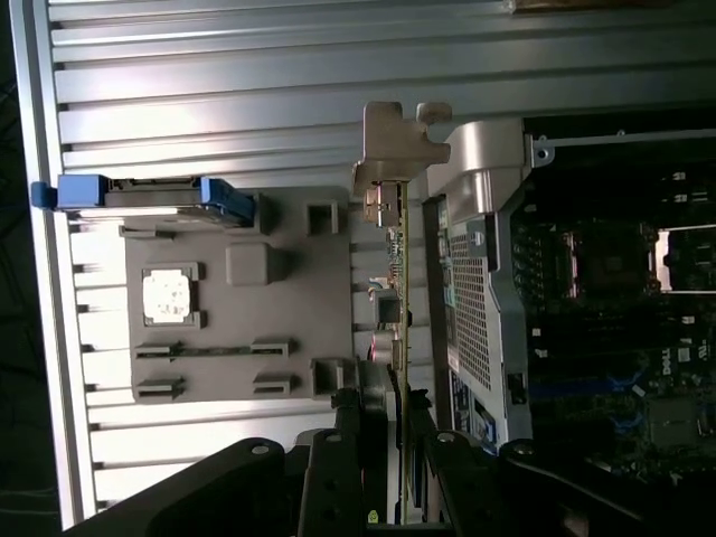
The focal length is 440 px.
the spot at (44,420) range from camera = 127.1 centimeters
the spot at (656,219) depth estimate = 42.1 centimeters
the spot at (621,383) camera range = 42.4 centimeters
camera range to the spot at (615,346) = 42.3 centimeters
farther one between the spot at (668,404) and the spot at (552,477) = The spot at (668,404)
